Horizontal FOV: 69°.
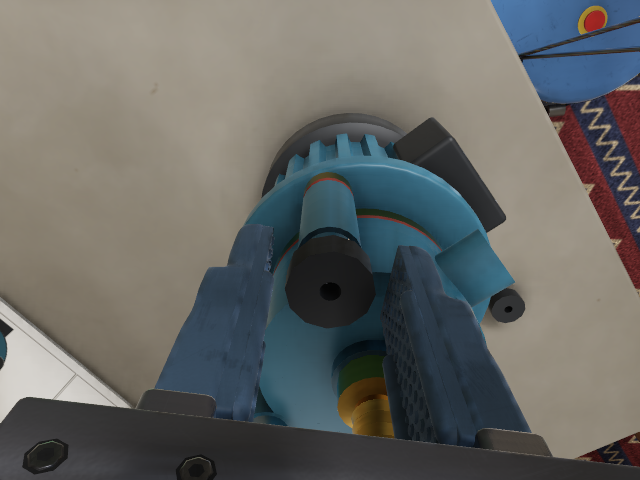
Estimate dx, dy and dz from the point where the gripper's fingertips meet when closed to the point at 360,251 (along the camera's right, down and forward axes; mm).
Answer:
(9, -7, -8)

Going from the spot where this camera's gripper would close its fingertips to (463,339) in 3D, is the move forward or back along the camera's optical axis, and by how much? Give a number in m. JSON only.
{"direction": "back", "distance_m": 0.047}

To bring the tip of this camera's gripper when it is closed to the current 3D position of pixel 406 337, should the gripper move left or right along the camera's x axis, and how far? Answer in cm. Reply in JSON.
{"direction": "right", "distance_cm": 1.9}

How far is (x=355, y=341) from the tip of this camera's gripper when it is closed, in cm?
4.0

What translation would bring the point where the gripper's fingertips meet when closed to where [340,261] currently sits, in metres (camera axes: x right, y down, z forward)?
(0.003, -0.004, -0.015)

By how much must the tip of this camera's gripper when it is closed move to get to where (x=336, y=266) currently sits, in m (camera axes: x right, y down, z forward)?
(0.002, -0.003, -0.014)

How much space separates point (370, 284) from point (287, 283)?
25 mm

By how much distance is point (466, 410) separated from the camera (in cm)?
8.7

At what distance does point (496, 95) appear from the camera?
1.068 feet

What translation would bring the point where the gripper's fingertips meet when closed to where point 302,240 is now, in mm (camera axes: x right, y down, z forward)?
(-9, -11, 7)

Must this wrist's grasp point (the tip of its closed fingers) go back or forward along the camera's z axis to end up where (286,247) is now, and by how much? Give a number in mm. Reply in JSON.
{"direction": "forward", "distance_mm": 70}

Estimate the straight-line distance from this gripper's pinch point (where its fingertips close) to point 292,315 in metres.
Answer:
0.031

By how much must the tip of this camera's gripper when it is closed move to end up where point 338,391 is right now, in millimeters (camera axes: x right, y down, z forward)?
(4, 46, 21)

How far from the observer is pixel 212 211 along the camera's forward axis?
366mm

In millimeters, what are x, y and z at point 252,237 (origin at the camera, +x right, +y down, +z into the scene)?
(-20, -1, 135)

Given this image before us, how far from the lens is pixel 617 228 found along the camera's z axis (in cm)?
124.1

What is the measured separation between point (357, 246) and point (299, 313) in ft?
0.091

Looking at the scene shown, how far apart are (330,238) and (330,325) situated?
2.8cm

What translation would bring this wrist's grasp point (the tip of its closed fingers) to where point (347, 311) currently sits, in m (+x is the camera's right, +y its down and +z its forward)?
(0.005, 0.012, -0.007)

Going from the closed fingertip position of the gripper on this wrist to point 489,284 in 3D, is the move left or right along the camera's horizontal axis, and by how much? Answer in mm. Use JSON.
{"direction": "right", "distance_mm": 63}
